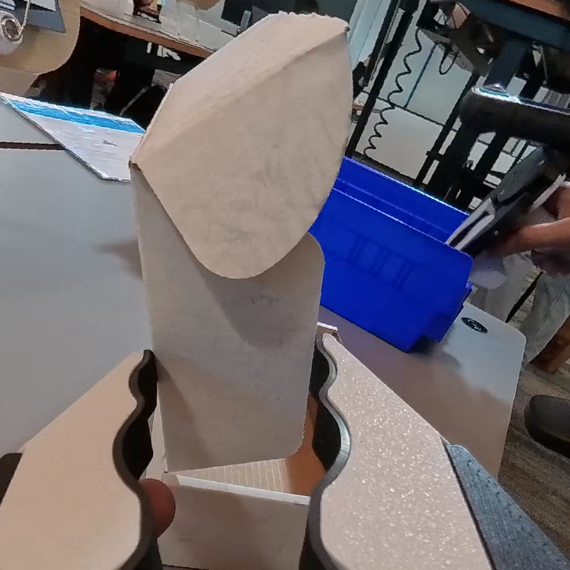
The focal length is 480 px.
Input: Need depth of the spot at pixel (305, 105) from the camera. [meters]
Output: 0.105 meters
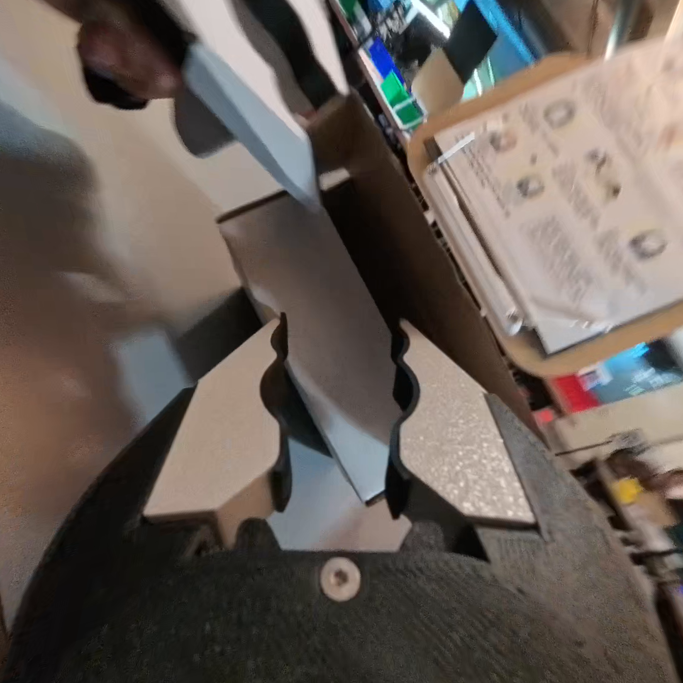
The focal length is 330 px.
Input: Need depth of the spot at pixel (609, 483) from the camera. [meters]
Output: 3.388 meters
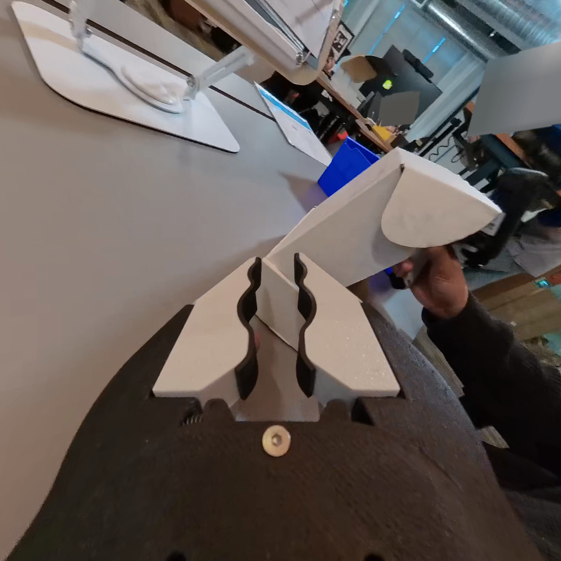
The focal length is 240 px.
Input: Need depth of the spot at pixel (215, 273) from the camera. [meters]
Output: 0.211 meters
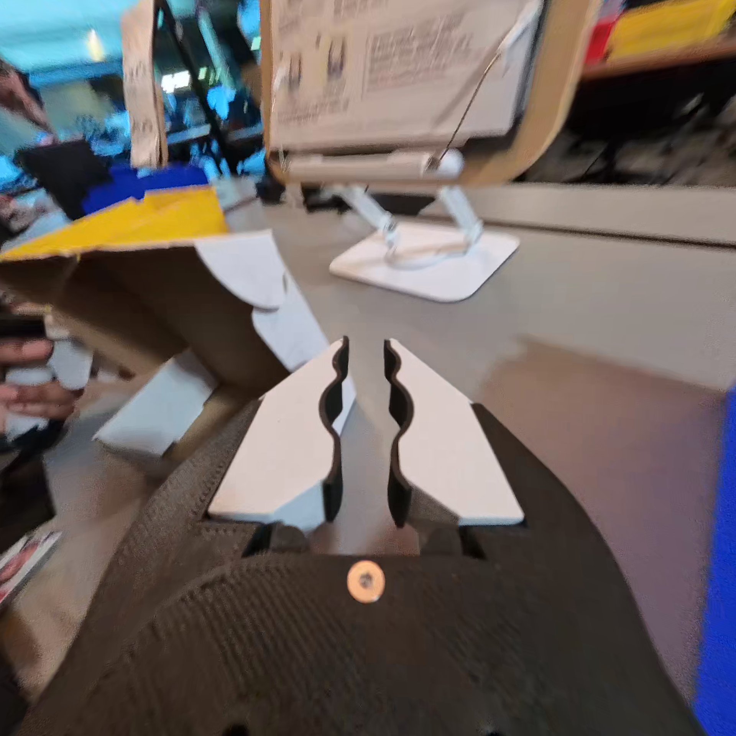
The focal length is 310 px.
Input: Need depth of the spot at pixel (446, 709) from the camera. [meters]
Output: 0.038 meters
